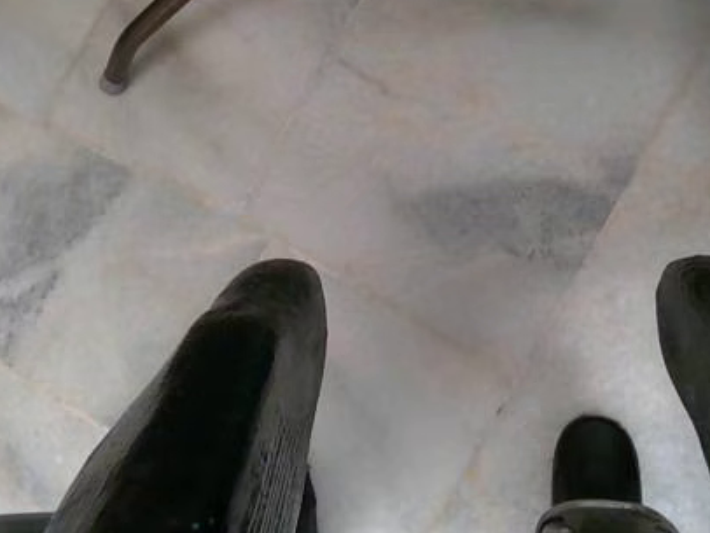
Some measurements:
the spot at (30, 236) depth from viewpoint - 0.802 m
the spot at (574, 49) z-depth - 0.643 m
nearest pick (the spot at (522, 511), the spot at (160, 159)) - the spot at (522, 511)
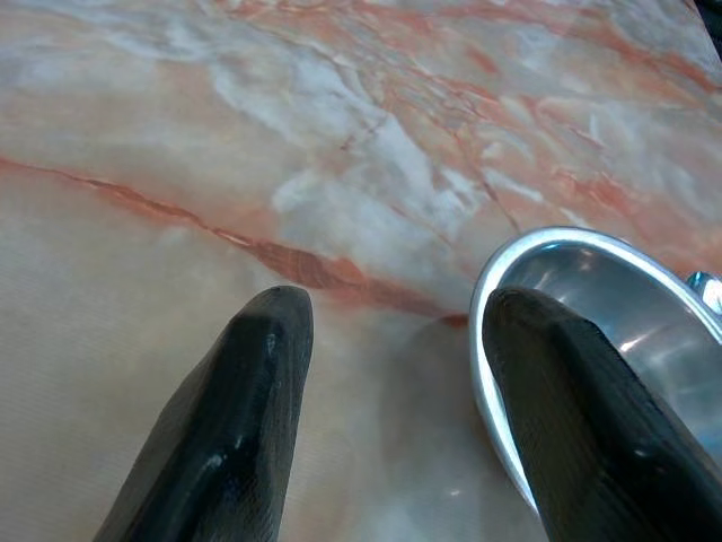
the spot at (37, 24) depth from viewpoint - 0.216 m
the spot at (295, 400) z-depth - 0.081 m
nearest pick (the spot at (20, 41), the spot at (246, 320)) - the spot at (246, 320)
